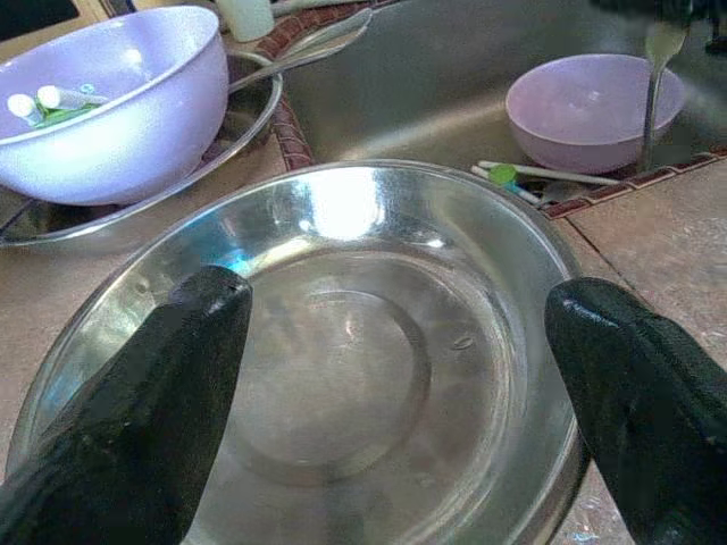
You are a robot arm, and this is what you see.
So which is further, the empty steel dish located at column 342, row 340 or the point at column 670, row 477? empty steel dish located at column 342, row 340
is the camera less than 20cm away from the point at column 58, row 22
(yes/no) no
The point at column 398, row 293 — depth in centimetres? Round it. 17
